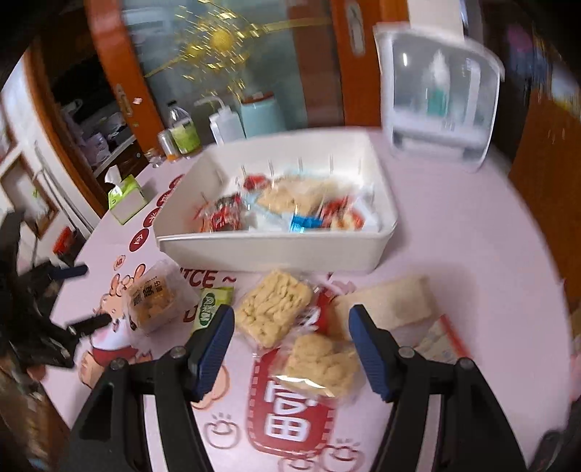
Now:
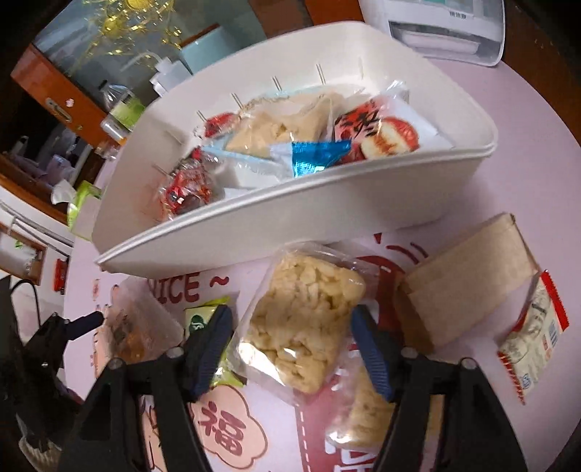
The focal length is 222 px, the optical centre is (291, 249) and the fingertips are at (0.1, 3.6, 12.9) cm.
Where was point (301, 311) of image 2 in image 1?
[275, 298]
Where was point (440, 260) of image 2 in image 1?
[362, 293]
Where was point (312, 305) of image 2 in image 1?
[281, 297]
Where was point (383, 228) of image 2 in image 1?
[332, 269]
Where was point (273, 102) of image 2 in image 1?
[293, 180]
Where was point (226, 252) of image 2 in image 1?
[238, 261]
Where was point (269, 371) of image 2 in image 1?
[247, 328]
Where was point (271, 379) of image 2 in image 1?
[246, 333]
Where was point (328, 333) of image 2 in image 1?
[285, 313]
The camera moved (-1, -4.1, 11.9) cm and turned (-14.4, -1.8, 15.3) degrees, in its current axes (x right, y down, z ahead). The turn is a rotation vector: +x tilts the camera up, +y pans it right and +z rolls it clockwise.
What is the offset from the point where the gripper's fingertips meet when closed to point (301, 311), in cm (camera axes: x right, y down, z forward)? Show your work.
Same point in image 1: (275, 298)
Lens distortion: small
With the camera's turn undone = (275, 298) rotated by (14.4, 1.8, -15.3) degrees = (288, 244)
Shift in y = 244 - 311 = -67 px
Pixels from centre = 244 - 249 = -5 px
Depth = (focal length * move down - pixels from centre * move ahead) / shift = (222 * (-4.1) - (-5) * 11.9) / (-67) = (-910.2 - (-59.5)) / (-67) = -850.7 / (-67) = 12.7 cm
Right of the camera = (x - centre x) * depth / focal length = (301 - 291) * 12.7 / 222 = 0.6 cm
Down from the camera = (y - centre y) * depth / focal length = (311 - 249) * 12.7 / 222 = 3.5 cm
Offset = (right, down, depth) - fingertips = (0.6, 3.5, 12.7) - (0.1, 3.6, 12.9) = (0.5, -0.1, -0.2) cm
Would the fingertips close on that exact spot? yes
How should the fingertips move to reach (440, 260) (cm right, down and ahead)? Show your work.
Same point in image 1: (362, 293)
Lens distortion: too large to triangulate
Estimated depth ≈ 12.1 cm
Right of the camera ≈ 9.7 cm
Down from the camera ≈ 0.7 cm
Offset = (right, down, depth) - fingertips = (9.7, 0.7, 12.1) - (0.1, 3.6, 12.9) = (9.6, -2.9, -0.8) cm
Would the fingertips close on that exact spot? no
